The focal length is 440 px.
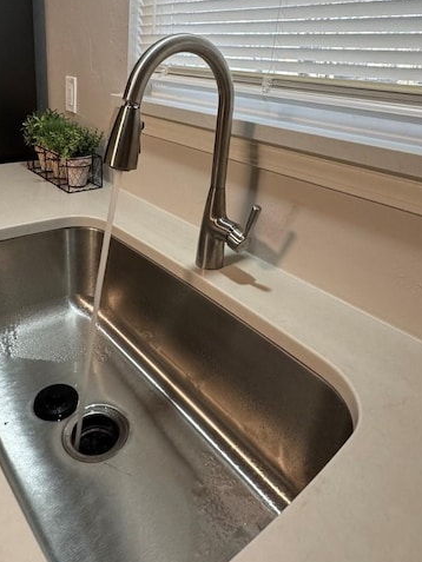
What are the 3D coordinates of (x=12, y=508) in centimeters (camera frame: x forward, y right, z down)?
(37, -16, 18)

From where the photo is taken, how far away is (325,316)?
2.27ft

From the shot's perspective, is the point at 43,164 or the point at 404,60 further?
the point at 43,164

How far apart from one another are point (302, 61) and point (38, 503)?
759 mm

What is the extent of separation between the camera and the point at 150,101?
919mm

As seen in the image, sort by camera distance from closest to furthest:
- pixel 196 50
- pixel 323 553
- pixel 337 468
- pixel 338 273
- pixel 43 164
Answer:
pixel 323 553
pixel 337 468
pixel 196 50
pixel 338 273
pixel 43 164

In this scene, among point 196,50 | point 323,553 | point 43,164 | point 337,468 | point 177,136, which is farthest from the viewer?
point 43,164

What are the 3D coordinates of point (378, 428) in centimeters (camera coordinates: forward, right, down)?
(52, 17, 15)

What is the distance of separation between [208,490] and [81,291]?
19.9 inches

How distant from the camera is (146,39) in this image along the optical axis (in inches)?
36.1

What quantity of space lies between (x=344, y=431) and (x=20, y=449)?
466 millimetres

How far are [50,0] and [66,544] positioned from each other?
1.32m

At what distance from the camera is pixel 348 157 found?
63 cm

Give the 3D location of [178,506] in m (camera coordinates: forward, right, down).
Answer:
(0.65, -0.05, 0.30)

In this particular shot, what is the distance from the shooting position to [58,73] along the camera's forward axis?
1.21 m

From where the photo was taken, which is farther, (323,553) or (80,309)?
(80,309)

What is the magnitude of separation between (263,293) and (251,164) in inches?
9.0

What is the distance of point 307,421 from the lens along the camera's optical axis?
2.14 feet

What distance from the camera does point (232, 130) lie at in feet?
2.49

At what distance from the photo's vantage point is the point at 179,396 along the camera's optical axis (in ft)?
2.69

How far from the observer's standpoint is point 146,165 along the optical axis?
998mm

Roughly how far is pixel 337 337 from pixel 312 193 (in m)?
0.22

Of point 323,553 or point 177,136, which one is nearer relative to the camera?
point 323,553
